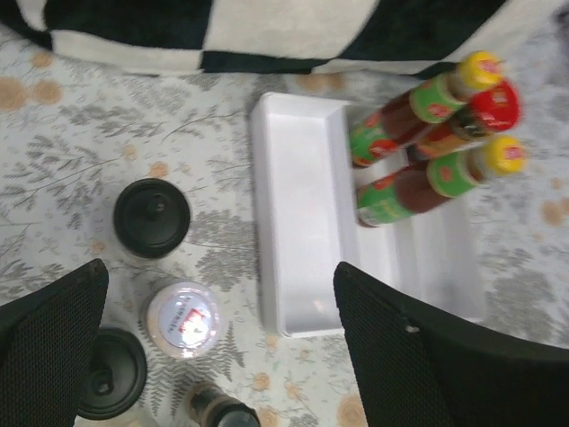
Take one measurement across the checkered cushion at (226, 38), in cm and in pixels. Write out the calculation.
Real span ≈ 57.1 cm
Opposite edges: (30, 38), (525, 38)
Apparent span = 525 - 30 = 495 px
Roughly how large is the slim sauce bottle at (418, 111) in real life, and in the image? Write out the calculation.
Real span ≈ 16.9 cm
Opposite edges: (350, 151), (499, 65)
Apparent span = √((499 - 350)² + (151 - 65)²) = 172 px
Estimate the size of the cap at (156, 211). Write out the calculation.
Real span ≈ 6.0 cm
Opposite edges: (123, 245), (178, 190)
Apparent span = √((178 - 123)² + (245 - 190)²) = 78 px
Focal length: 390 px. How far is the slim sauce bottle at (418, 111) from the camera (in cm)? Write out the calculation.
Depth = focal length × real span / apparent span = 390 × 16.9 / 172 = 38.3 cm
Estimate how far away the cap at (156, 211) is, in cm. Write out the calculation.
Depth = focal length × real span / apparent span = 390 × 6.0 / 78 = 30.0 cm
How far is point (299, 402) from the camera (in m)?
0.414
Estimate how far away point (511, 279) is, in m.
0.532
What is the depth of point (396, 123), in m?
0.396
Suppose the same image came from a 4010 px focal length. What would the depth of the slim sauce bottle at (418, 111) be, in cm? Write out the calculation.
Depth = focal length × real span / apparent span = 4010 × 16.9 / 172 = 394.0 cm
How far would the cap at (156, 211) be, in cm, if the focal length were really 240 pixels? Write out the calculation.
Depth = focal length × real span / apparent span = 240 × 6.0 / 78 = 18.5 cm
